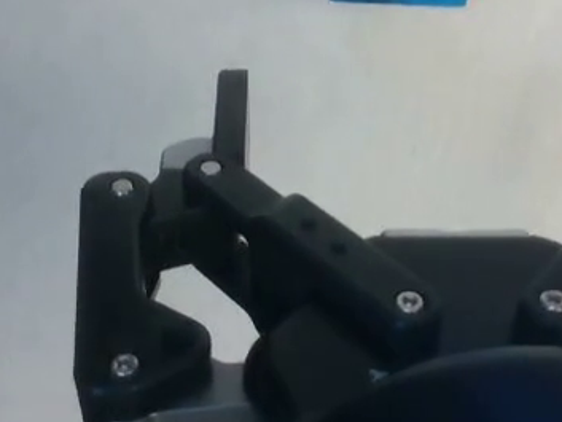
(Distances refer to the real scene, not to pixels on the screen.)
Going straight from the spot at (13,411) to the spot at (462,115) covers 30.1 cm.
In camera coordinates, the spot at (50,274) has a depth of 48.4 cm.
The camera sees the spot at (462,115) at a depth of 42.7 cm.
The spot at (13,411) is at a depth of 54.5 cm.
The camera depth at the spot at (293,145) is 43.7 cm.
